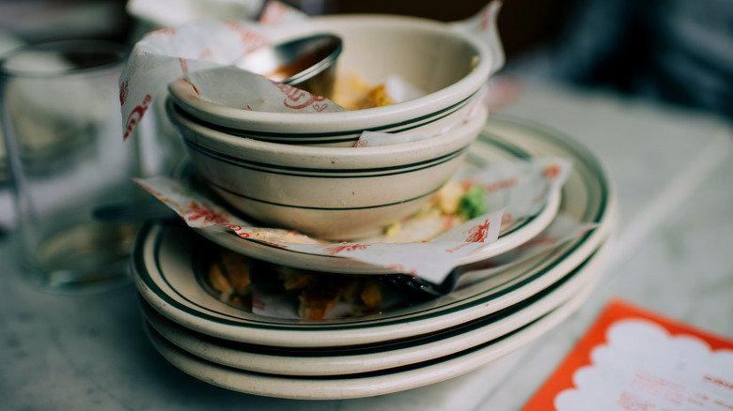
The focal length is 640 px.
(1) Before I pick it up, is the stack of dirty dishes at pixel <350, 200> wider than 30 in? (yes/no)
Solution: No
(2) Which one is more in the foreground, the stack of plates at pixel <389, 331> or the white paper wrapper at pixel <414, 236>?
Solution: stack of plates
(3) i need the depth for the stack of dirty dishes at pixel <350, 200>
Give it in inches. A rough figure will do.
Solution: 14
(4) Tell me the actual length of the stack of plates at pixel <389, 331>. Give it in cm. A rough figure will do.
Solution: 24
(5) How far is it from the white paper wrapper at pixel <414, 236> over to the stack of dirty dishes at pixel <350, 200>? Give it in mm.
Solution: 64
